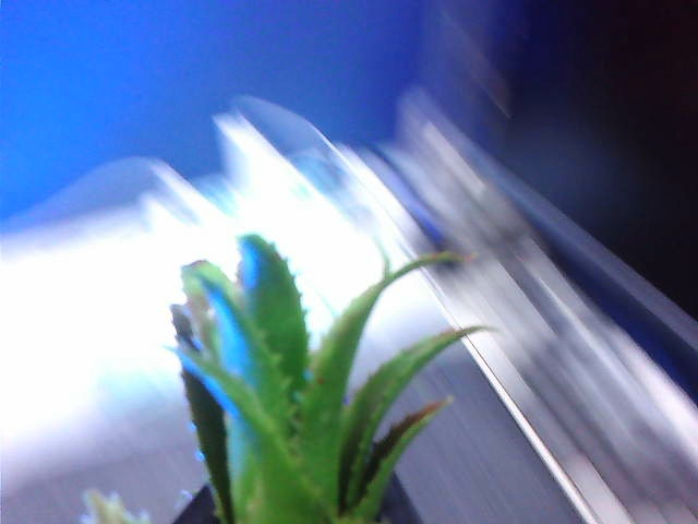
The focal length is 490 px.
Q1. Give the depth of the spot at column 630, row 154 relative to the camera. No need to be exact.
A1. 31 centimetres

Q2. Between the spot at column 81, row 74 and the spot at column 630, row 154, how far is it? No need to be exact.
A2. 47 centimetres

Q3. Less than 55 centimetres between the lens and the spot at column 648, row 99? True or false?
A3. true

